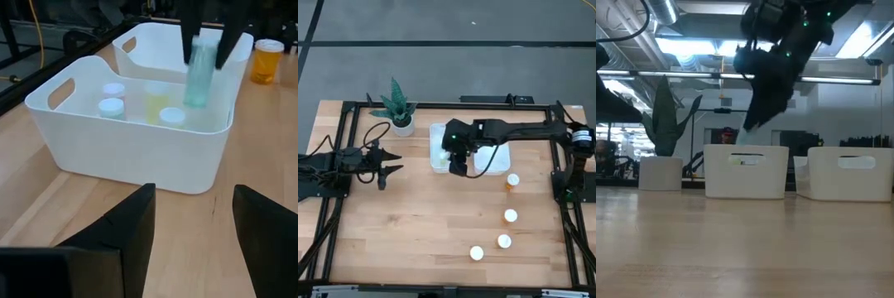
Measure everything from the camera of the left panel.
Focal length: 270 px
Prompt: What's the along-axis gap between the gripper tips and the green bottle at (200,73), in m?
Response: 0.164m ahead.

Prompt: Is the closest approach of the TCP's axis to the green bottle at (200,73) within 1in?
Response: nope

